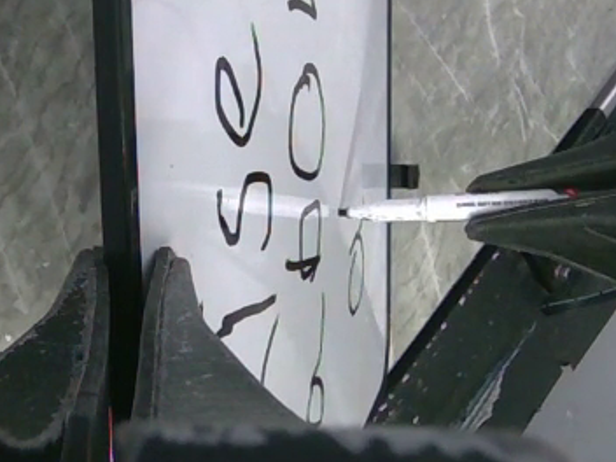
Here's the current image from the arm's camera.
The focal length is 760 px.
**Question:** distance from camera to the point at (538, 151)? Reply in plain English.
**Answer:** The depth is 52.4 cm.

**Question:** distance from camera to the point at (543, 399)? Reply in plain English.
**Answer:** The depth is 55.5 cm.

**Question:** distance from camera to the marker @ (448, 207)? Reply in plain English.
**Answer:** The depth is 28.7 cm.

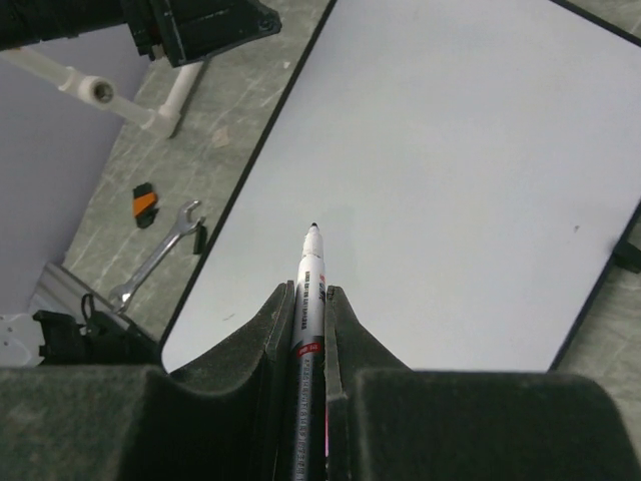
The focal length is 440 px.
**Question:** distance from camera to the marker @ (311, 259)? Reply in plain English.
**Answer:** The depth is 15.5 cm.

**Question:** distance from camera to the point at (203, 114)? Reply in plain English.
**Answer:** The depth is 68.7 cm.

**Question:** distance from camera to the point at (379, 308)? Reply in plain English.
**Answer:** The depth is 34.5 cm.

